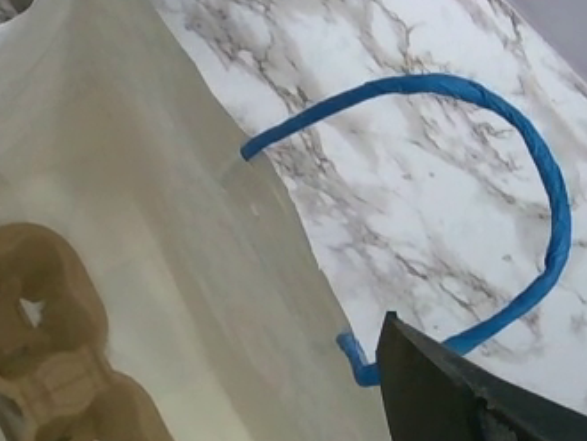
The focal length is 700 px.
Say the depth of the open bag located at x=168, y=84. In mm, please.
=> Approximately 270 millimeters.
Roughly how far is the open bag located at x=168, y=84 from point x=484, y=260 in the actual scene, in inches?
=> About 14.6 inches.
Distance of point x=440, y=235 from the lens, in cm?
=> Approximately 56.7 centimeters.
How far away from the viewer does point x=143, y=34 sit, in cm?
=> 25.8 centimeters, roughly.
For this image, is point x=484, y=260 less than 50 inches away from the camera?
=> Yes.
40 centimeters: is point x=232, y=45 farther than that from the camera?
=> Yes.
